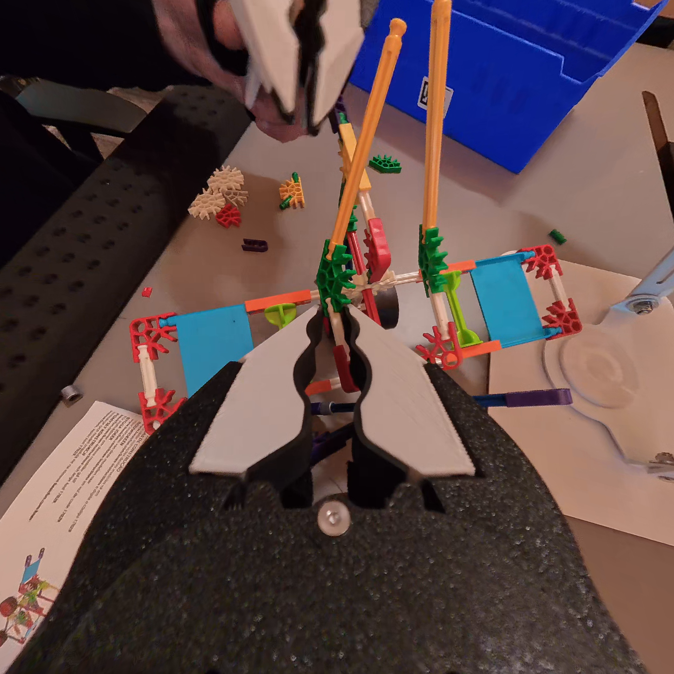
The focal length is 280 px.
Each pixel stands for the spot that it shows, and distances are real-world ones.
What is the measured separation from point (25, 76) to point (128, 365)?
0.31 metres

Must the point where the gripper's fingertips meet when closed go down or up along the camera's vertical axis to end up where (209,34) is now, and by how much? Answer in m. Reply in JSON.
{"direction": "up", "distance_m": 0.147}

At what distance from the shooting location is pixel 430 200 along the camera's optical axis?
131 millimetres

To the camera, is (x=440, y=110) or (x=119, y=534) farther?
(x=440, y=110)

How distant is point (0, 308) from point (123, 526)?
0.886 feet

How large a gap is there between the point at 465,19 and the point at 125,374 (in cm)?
43.2

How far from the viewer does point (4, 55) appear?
249 mm

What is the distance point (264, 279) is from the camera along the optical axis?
25.9 centimetres

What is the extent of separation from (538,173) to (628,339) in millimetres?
218

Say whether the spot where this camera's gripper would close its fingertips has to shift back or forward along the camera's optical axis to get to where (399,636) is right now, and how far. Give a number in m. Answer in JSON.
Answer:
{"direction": "back", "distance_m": 0.114}

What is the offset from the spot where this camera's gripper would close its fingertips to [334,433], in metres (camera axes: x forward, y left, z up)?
(0.015, 0.002, -0.072)

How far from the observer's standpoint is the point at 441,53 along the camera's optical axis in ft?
0.33

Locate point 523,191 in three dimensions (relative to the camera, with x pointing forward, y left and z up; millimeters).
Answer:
(324, -215, 167)

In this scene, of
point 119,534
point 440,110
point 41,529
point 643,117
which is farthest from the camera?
point 643,117

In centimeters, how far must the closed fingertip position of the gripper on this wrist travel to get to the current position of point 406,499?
10.7

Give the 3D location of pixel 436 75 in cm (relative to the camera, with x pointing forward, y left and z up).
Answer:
(10.5, -3.7, 9.7)

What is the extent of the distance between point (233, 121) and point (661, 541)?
1.726 ft

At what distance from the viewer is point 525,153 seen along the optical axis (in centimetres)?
31.2

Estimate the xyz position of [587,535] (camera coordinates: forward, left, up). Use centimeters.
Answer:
(19.2, -17.0, -13.5)

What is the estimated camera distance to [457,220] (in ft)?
0.99

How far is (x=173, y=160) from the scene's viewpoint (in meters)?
0.28

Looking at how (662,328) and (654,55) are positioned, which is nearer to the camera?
(662,328)

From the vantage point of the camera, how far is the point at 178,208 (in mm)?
273

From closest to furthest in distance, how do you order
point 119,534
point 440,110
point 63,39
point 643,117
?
1. point 119,534
2. point 440,110
3. point 63,39
4. point 643,117

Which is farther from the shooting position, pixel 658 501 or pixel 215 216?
pixel 215 216

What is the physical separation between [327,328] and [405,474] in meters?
0.14

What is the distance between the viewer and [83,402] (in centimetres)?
20.8
